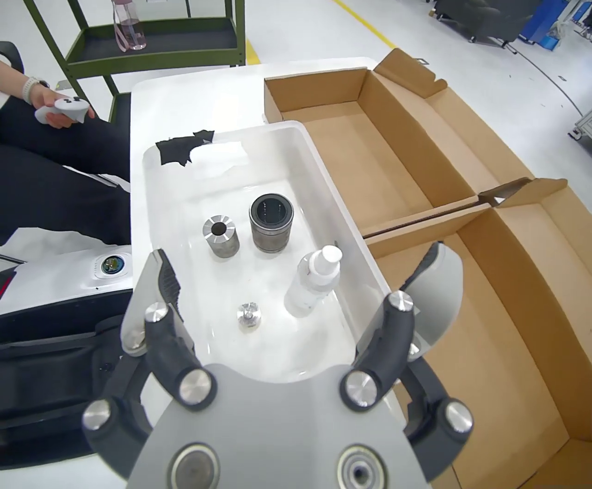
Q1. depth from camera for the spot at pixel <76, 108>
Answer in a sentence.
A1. Looking through the camera, the spot at pixel <76, 108> is about 429 millimeters away.

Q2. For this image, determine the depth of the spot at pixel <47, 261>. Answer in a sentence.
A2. The spot at pixel <47, 261> lies at roughly 511 millimeters from the camera.

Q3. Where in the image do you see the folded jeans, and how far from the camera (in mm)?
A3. This photo doesn't show any folded jeans.

